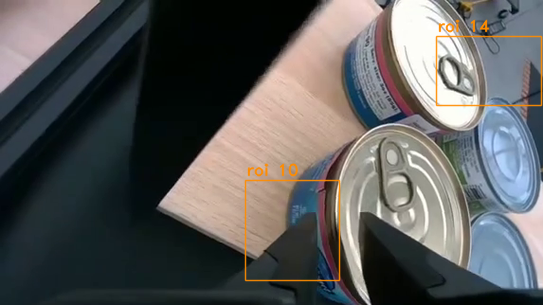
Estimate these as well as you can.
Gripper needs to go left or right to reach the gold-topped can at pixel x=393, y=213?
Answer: right
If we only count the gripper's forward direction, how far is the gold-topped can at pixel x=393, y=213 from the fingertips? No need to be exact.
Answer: 0.03 m
